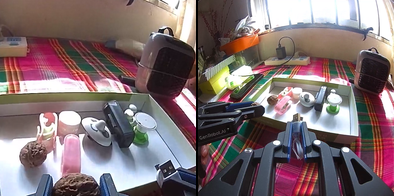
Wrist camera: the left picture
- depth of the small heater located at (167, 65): 34.6 cm.
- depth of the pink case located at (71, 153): 17.7 cm.
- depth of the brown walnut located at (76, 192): 10.1 cm.
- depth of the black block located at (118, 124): 23.8 cm.
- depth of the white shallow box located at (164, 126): 27.8 cm.
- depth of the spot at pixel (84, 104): 26.6 cm.
